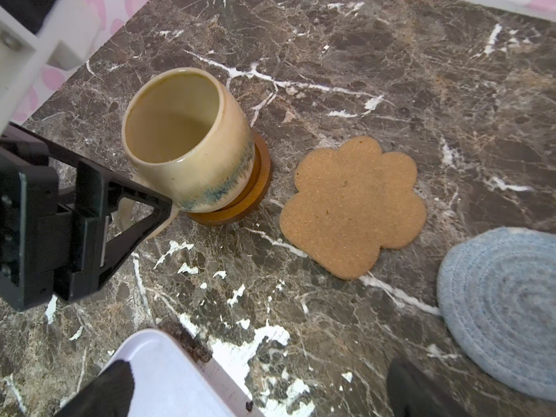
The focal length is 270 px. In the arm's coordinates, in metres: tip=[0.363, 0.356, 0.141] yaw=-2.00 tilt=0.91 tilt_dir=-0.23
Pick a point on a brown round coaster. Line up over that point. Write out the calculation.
Brown round coaster: pixel (248, 199)
Going straight down, the gripper lands at: (297, 358)
Error right in the picture: about -0.036 m
Error up in the picture: about 0.129 m
Picture right, in the arm's axes = (cos(yaw), sin(yaw)) = (cos(-2.00), sin(-2.00)) = (-0.416, -0.909)
Picture up, in the arm's axes = (-sin(yaw), cos(yaw)) = (0.909, -0.416)
Move = error right * picture right + error up * picture up = -0.036 * (-0.416, -0.909) + 0.129 * (0.909, -0.416) = (0.132, -0.021) m
New position = tip + move = (0.363, 0.356) + (0.132, -0.021) = (0.495, 0.335) m
Distance to move = sqrt(0.132^2 + (-0.021)^2) = 0.134 m
Lined up already (within 0.02 m)? 0.134 >= 0.02, so no
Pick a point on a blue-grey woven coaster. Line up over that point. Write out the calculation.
Blue-grey woven coaster: pixel (541, 312)
Going straight down, the gripper lands at: (297, 358)
Error right in the picture: about 0.164 m
Error up in the picture: about 0.026 m
Picture right, in the arm's axes = (cos(yaw), sin(yaw)) = (cos(-2.00), sin(-2.00)) = (-0.416, -0.909)
Picture up, in the arm's axes = (-sin(yaw), cos(yaw)) = (0.909, -0.416)
Move = error right * picture right + error up * picture up = 0.164 * (-0.416, -0.909) + 0.026 * (0.909, -0.416) = (-0.045, -0.160) m
New position = tip + move = (0.363, 0.356) + (-0.045, -0.160) = (0.318, 0.196) m
Distance to move = sqrt((-0.045)^2 + (-0.160)^2) = 0.166 m
Lined up already (within 0.02 m)? 0.166 >= 0.02, so no
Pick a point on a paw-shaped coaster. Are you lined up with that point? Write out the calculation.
Paw-shaped coaster: pixel (354, 209)
Going straight down, the gripper lands at: (297, 358)
Error right in the picture: about 0.057 m
Error up in the picture: about 0.110 m
Picture right, in the arm's axes = (cos(yaw), sin(yaw)) = (cos(-2.00), sin(-2.00)) = (-0.416, -0.909)
Picture up, in the arm's axes = (-sin(yaw), cos(yaw)) = (0.909, -0.416)
Move = error right * picture right + error up * picture up = 0.057 * (-0.416, -0.909) + 0.110 * (0.909, -0.416) = (0.076, -0.098) m
New position = tip + move = (0.363, 0.356) + (0.076, -0.098) = (0.439, 0.258) m
Distance to move = sqrt(0.076^2 + (-0.098)^2) = 0.124 m
Lined up (within 0.02 m)? 0.124 >= 0.02, so no
